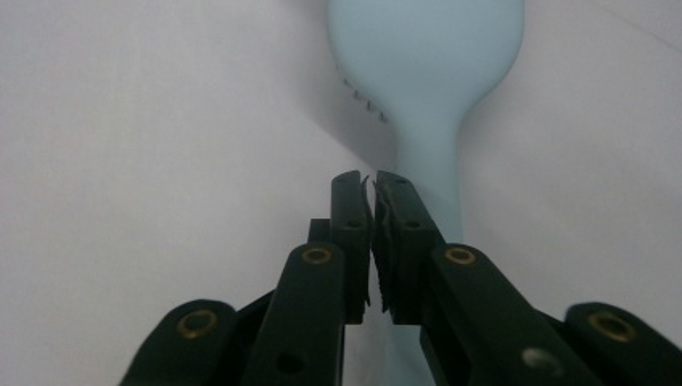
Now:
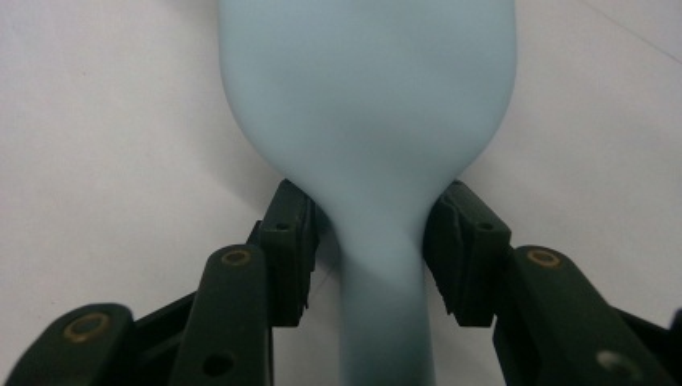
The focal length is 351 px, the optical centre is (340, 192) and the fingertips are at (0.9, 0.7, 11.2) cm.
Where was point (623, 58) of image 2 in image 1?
[621, 38]
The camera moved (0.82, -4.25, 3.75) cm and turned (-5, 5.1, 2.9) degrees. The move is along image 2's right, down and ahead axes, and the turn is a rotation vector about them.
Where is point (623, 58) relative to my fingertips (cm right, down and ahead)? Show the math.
Same point in image 1: (621, 38)
Lens distortion: small
Without the rotation = (621, 38) rotated by (5, -5.1, -2.9) degrees = (575, -2)
Parallax in y = -2 - 58 = -60 px
Pixels from centre = -2 - 192 = -194 px
Depth = (focal length * move down - pixels from centre * move ahead) / parallax = (351 * (-4.25) - (-194) * 3.75) / (-60) = (-1491.75 - (-727.5)) / (-60) = -764.25 / (-60) = 12.7 cm
Right of the camera = (x - centre x) * depth / focal length = (623 - 340) * 12.7 / 351 = 10.2 cm
Down from the camera = (y - centre y) * depth / focal length = (58 - 192) * 12.7 / 351 = -4.8 cm
Offset = (right, down, depth) - fingertips = (10.2, -4.8, 12.7) - (0.9, 0.7, 11.2) = (9.3, -5.5, 1.5) cm
Would the fingertips close on that exact spot? no
